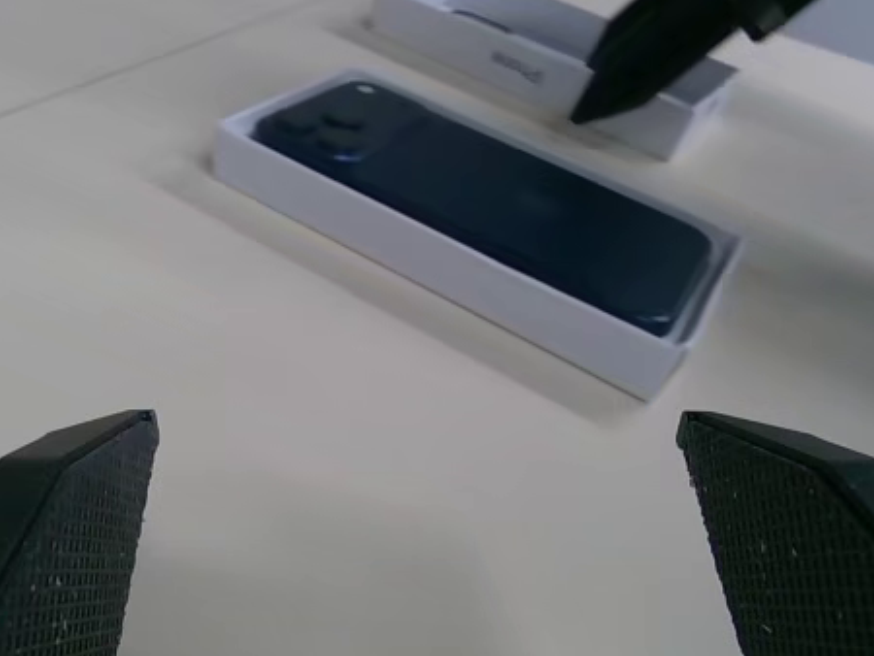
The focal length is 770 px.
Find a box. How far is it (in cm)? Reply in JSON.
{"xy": [610, 348], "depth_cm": 22.6}
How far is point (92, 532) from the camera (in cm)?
7.9
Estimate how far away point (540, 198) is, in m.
0.262
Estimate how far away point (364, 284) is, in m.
0.251
